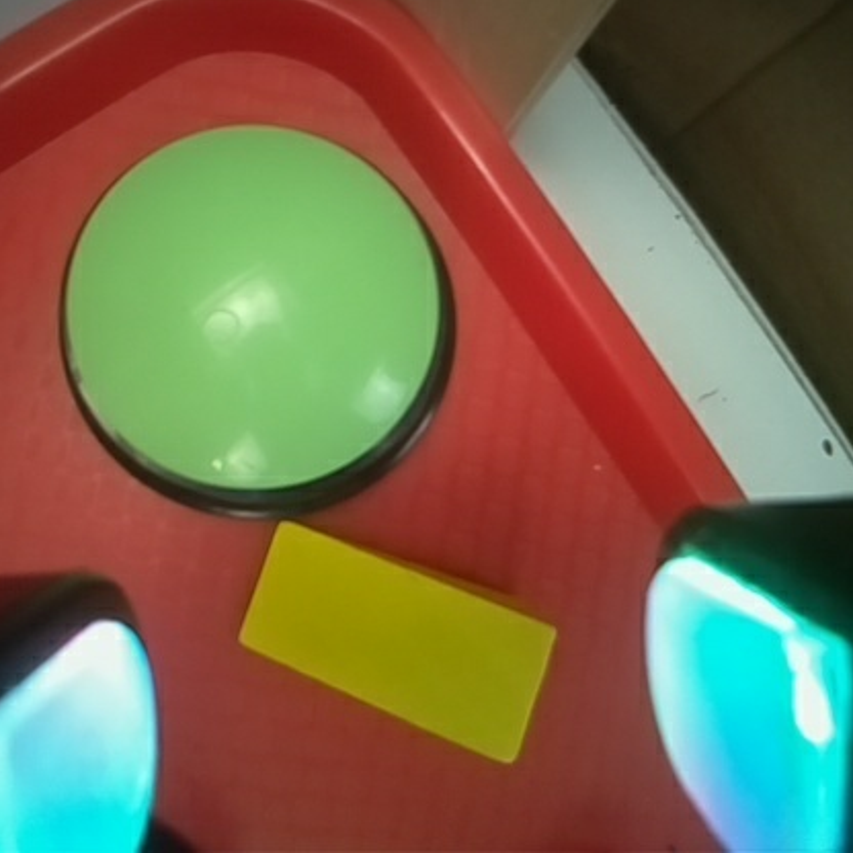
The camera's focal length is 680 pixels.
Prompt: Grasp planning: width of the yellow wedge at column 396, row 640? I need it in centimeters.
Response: 2.9 cm

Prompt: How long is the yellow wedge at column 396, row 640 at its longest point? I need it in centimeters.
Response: 6.3 cm

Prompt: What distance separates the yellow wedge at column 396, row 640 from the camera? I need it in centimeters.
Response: 13.9 cm

